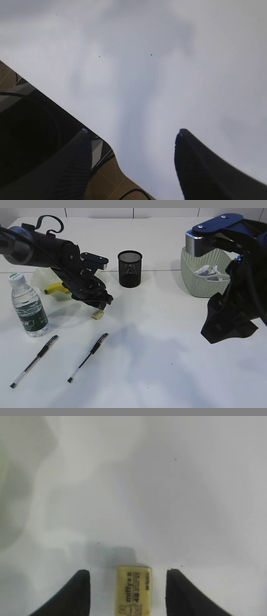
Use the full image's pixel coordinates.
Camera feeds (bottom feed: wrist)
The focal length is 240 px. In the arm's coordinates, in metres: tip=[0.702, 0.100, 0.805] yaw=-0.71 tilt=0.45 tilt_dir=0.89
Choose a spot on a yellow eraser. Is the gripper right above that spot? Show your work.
Yellow eraser: pixel (134, 599)
Spot straight below the gripper: (128, 579)
Gap right in the picture ≈ 0.005 m
Gap up in the picture ≈ -0.012 m
Picture right, in the arm's axes = (cos(yaw), sin(yaw)) = (cos(-0.71), sin(-0.71)) = (0.758, -0.652)
Picture up, in the arm's axes = (-sin(yaw), cos(yaw)) = (0.652, 0.758)
Move = gap right × picture right + gap up × picture up = 0.005 × (0.758, -0.652) + (-0.012) × (0.652, 0.758) = (-0.004, -0.012) m
Target = tip + move = (0.702, 0.100) + (-0.004, -0.012) = (0.698, 0.088) m
Distance to move = √((-0.004)² + (-0.012)²) = 0.013 m
Lined up (within 0.02 m)? 0.013 < 0.02, so yes
